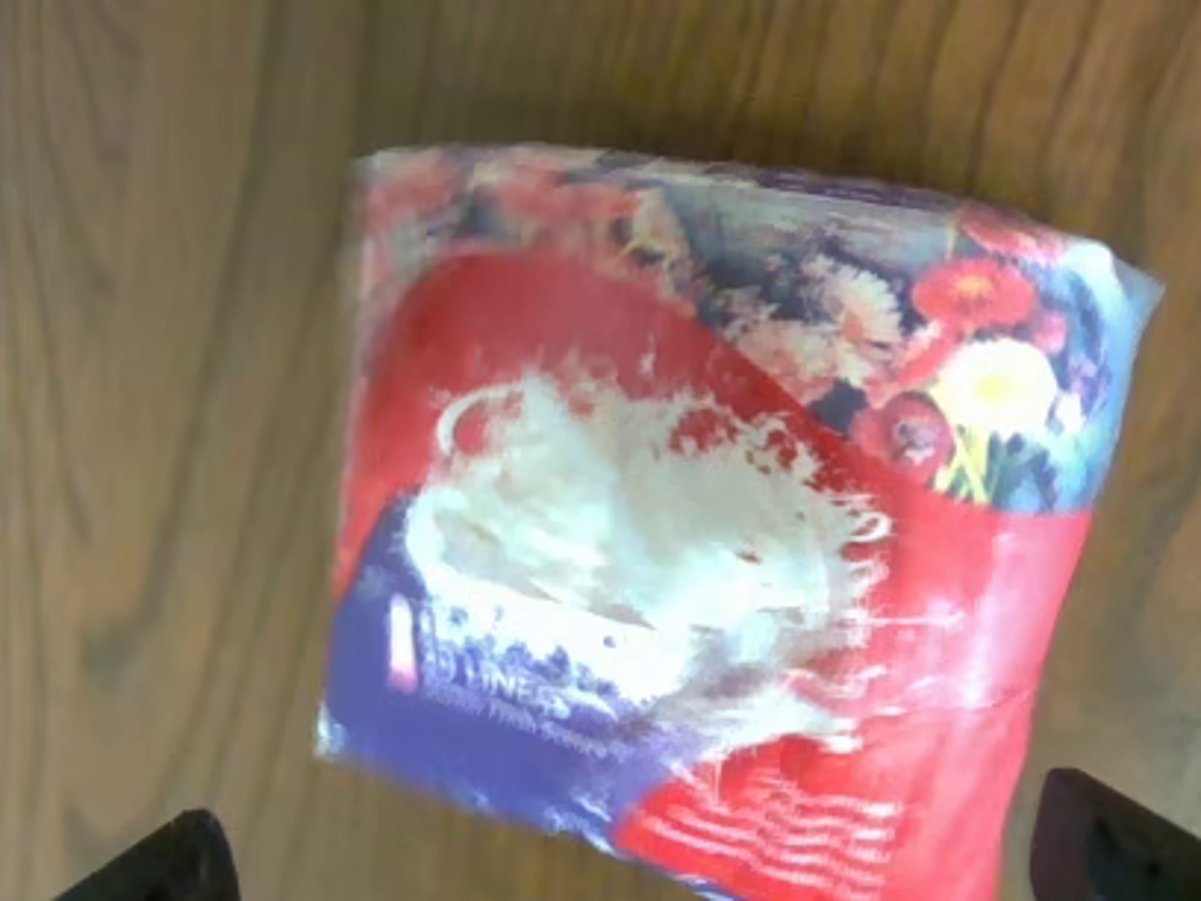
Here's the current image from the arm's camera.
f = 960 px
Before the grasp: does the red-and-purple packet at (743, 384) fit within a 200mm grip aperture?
yep
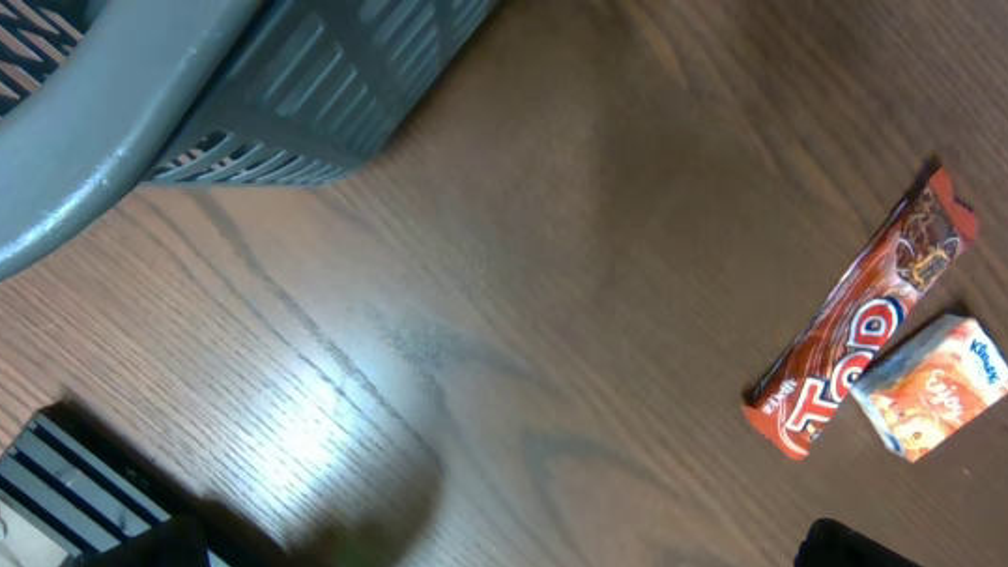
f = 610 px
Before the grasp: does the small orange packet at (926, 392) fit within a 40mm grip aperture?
nope
